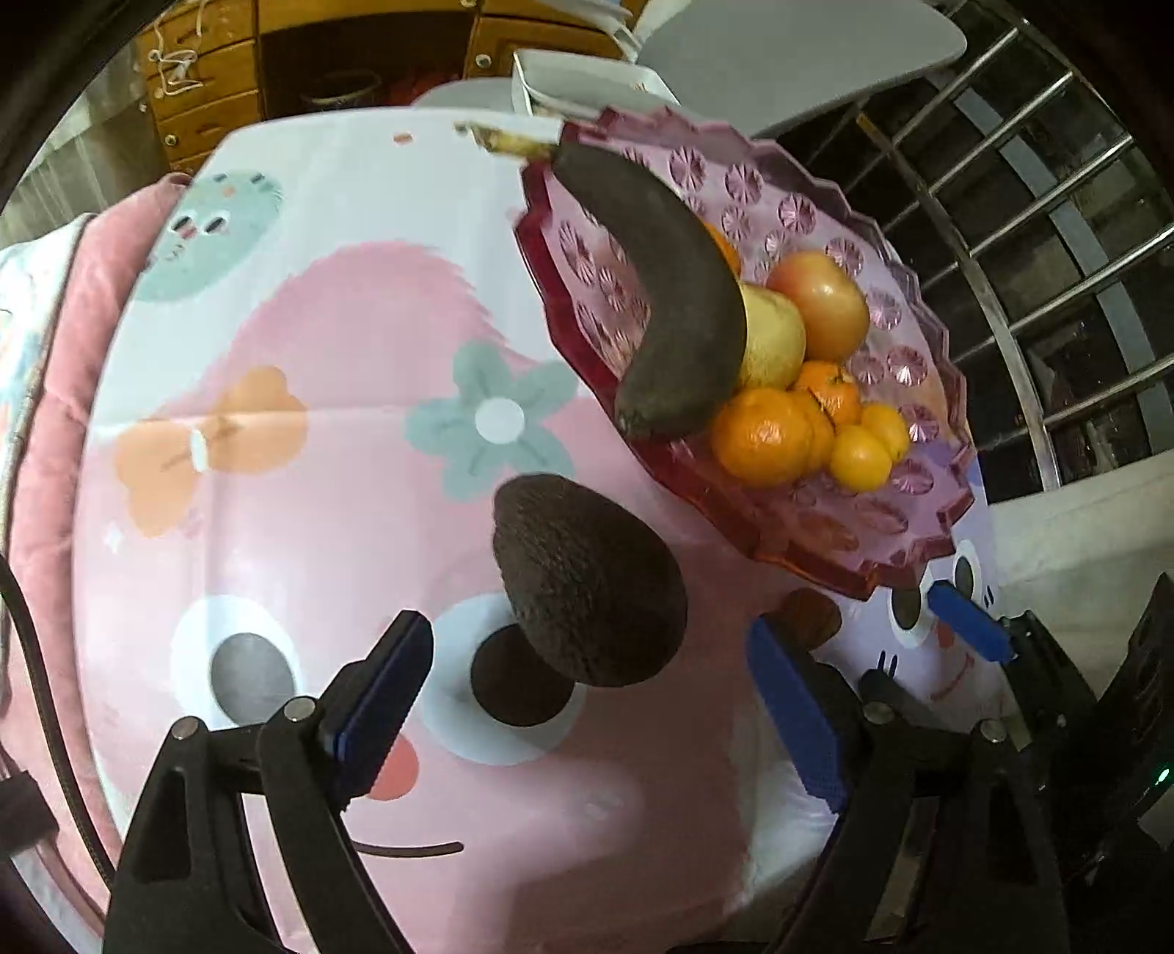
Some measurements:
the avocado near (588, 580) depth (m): 0.128
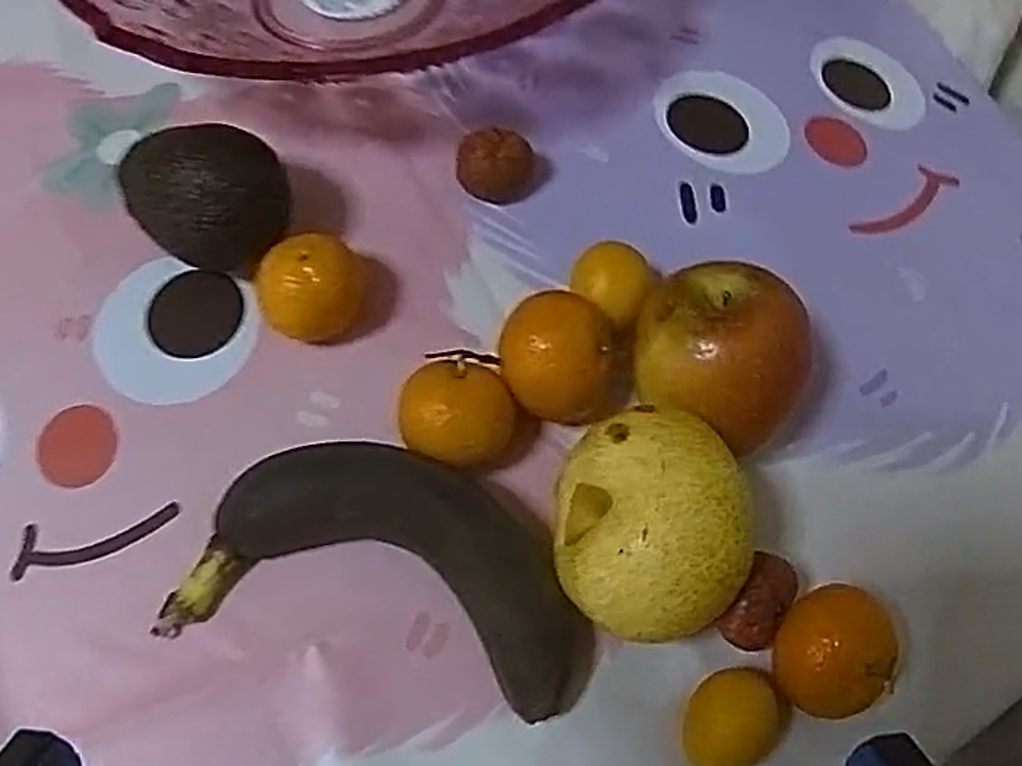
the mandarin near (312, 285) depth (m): 0.310
